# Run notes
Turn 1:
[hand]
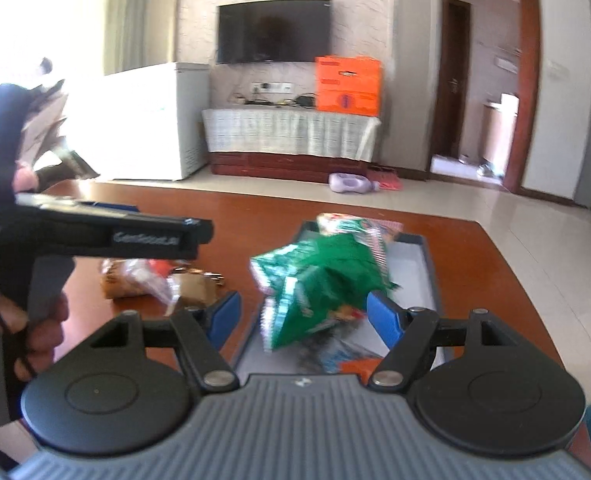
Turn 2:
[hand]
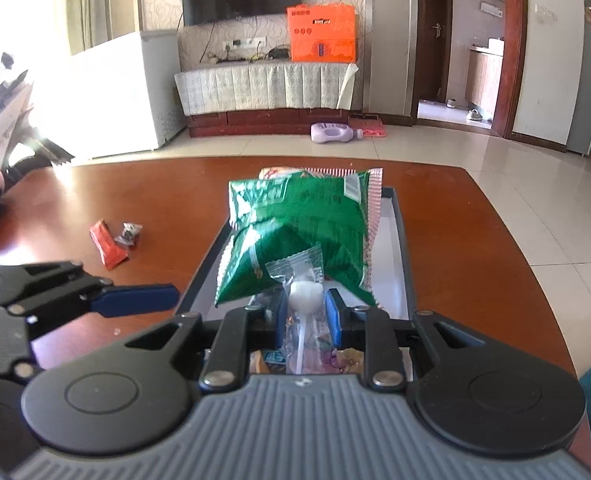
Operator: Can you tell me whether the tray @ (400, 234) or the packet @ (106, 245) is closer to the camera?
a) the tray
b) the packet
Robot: a
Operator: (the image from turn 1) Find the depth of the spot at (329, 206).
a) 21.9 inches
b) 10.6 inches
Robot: a
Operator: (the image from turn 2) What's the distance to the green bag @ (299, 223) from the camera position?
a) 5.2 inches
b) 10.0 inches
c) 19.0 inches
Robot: a
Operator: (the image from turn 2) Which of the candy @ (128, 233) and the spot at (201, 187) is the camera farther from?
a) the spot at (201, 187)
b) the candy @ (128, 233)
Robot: a
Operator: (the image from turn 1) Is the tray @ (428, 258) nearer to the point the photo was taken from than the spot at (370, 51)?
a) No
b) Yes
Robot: b
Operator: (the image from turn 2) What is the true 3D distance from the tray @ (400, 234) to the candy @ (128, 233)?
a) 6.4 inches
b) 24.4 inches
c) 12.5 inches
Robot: c
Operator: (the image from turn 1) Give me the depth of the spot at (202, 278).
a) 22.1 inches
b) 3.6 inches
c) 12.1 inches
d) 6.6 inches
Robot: c
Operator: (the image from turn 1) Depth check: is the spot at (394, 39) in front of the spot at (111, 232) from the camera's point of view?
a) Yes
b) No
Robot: b
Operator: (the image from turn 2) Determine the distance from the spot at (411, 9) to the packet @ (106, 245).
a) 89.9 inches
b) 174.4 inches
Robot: a
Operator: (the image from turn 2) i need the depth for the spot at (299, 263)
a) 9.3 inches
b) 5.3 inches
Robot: b
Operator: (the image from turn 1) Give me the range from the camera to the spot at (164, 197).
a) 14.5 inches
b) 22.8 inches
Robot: b
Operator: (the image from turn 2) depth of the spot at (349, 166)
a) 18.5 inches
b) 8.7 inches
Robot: a
